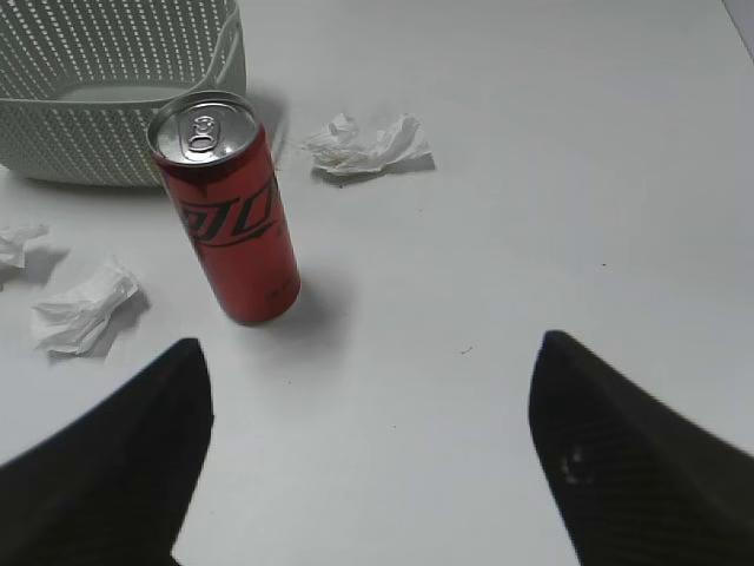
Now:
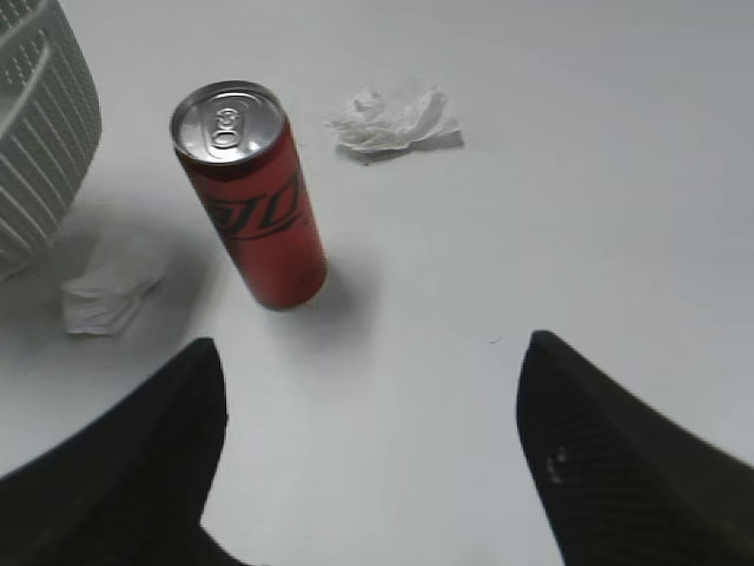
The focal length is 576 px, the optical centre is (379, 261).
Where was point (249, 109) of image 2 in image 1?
[225, 116]
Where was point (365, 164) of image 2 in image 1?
[340, 186]
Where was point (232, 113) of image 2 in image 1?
[209, 120]
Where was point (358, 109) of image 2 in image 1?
[333, 132]
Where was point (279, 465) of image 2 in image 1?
[250, 479]
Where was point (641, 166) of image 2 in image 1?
[604, 188]
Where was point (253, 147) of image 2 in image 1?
[228, 151]
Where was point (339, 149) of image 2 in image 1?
[315, 172]
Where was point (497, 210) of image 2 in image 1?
[468, 228]
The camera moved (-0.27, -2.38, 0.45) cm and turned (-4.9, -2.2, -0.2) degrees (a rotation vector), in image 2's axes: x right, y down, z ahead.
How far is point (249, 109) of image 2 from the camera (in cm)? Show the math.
In image 1: (225, 116)
Lens distortion: small
Corrected for the turn = (225, 116) rotated by (4.9, 2.2, 0.2) degrees = (245, 63)
Shift in y = 63 − 109 = -46 px
Pixels from centre = 63 − 261 = -198 px
Depth = (focal length × move down − pixels from centre × move ahead) ÷ shift = (576 × (-2.38) − (-198) × 0.45) ÷ (-46) = (-1370.88 − (-89.1)) ÷ (-46) = -1281.78 ÷ (-46) = 27.9 cm
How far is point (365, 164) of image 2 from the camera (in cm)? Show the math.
In image 1: (340, 186)
Lens distortion: small
Corrected for the turn = (340, 186) rotated by (4.9, 2.2, 0.2) degrees = (362, 135)
Shift in y = 135 − 164 = -29 px
Pixels from centre = 135 − 261 = -126 px
Depth = (focal length × move down − pixels from centre × move ahead) ÷ shift = (576 × (-2.38) − (-126) × 0.45) ÷ (-29) = (-1370.88 − (-56.7)) ÷ (-29) = -1314.18 ÷ (-29) = 45.3 cm
